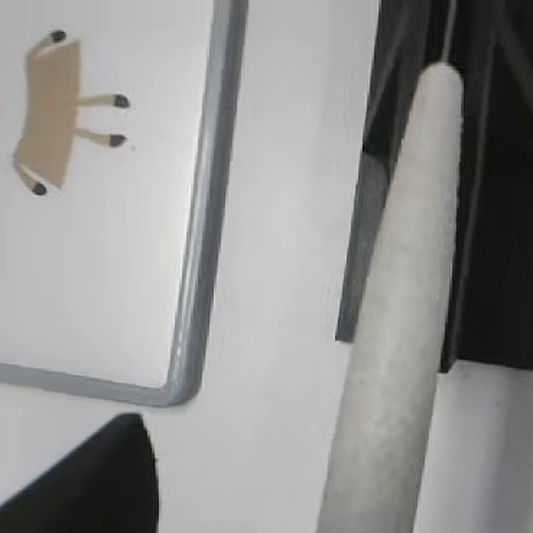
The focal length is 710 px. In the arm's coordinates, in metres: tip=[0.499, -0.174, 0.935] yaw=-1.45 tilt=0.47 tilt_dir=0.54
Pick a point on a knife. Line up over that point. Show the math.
Knife: at (389, 390)
Going straight down, the gripper lands at: (374, 455)
Error right in the picture ≈ 0.002 m
Error up in the picture ≈ 0.012 m
Picture right, in the arm's axes = (cos(yaw), sin(yaw)) = (cos(-1.45), sin(-1.45)) = (0.121, -0.993)
Picture up, in the arm's axes = (-sin(yaw), cos(yaw)) = (0.993, 0.121)
Move = error right × picture right + error up × picture up = 0.002 × (0.121, -0.993) + 0.012 × (0.993, 0.121) = (0.012, -0.001) m
Goal = tip + move = (0.499, -0.174) + (0.012, -0.001) = (0.511, -0.175) m
Length of the move = √(0.012² + (-0.001)²) = 0.012 m
Lined up before moving (within 0.02 m)? 0.012 < 0.02, so yes
